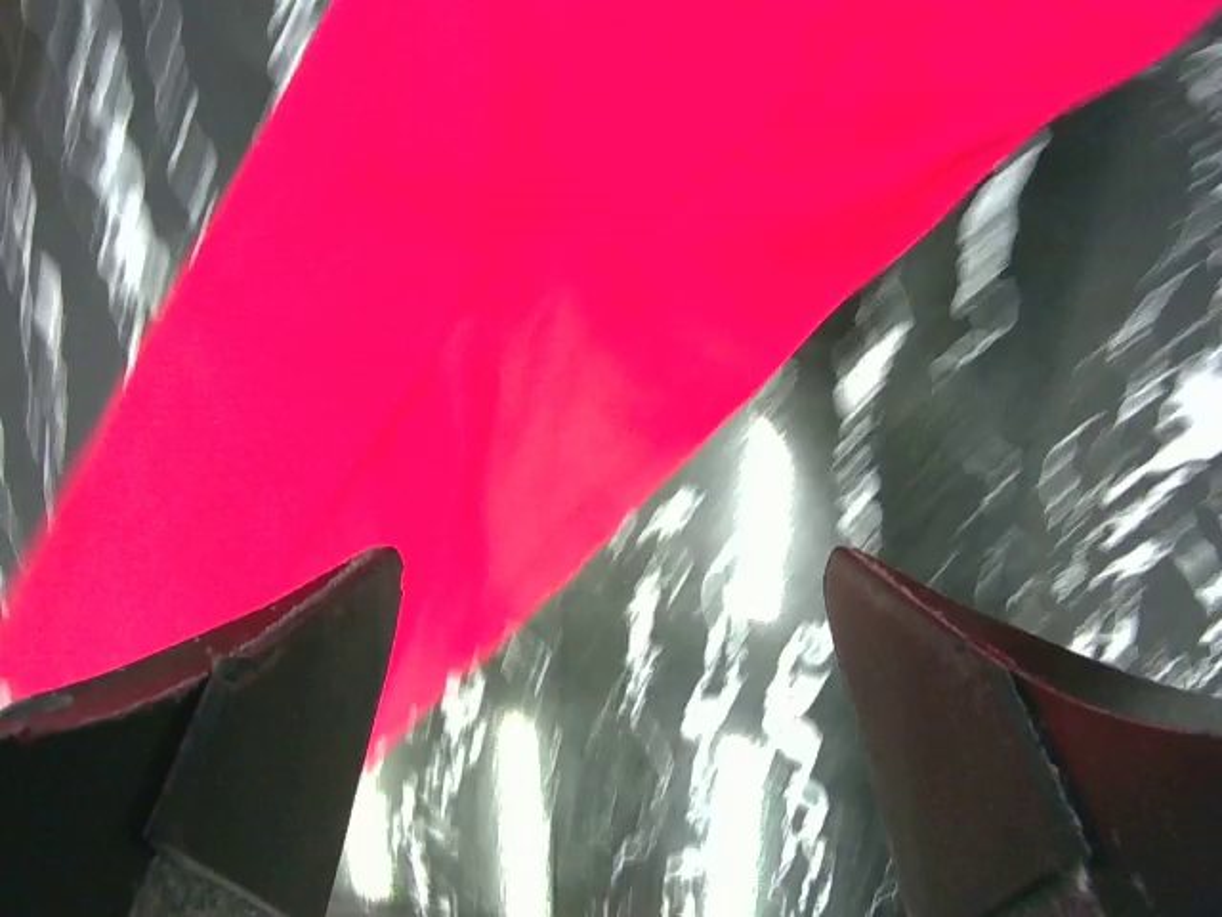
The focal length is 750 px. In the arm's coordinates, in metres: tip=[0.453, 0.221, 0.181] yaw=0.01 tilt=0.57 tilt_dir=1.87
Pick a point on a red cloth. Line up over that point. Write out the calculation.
Red cloth: pixel (524, 237)
Going straight down, the gripper lands at: (688, 384)
Gap right in the picture ~ -0.065 m
Gap up in the picture ~ 0.058 m
Picture right, in the arm's axes = (cos(yaw), sin(yaw)) = (cos(0.01), sin(0.01)) = (1.000, 0.010)
Picture up, in the arm's axes = (-sin(yaw), cos(yaw)) = (-0.010, 1.000)
Move = gap right * picture right + gap up * picture up = -0.065 * (1.000, 0.010) + 0.058 * (-0.010, 1.000) = (-0.066, 0.057) m
Goal = tip + move = (0.453, 0.221) + (-0.066, 0.057) = (0.387, 0.278) m
Distance to move = sqrt((-0.066)**2 + 0.057**2) = 0.087 m
Lined up before the move (within 0.02 m)? 0.087 >= 0.02, so no
